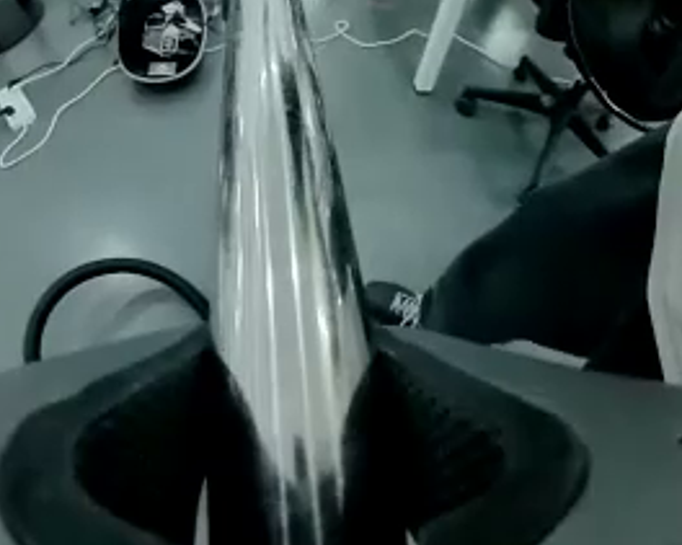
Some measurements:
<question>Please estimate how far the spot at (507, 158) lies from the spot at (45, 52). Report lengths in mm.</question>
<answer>The distance is about 1802 millimeters.</answer>
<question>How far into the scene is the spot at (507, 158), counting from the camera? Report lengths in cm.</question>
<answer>Approximately 123.6 centimeters.</answer>
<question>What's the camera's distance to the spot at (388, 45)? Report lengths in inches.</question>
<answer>It's 54.3 inches away.</answer>
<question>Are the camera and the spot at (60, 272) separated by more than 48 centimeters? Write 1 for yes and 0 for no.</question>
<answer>1</answer>
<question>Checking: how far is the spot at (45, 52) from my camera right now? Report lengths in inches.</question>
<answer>43.6 inches or so.</answer>
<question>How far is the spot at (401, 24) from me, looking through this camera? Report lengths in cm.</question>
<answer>Around 145.2 centimeters.</answer>
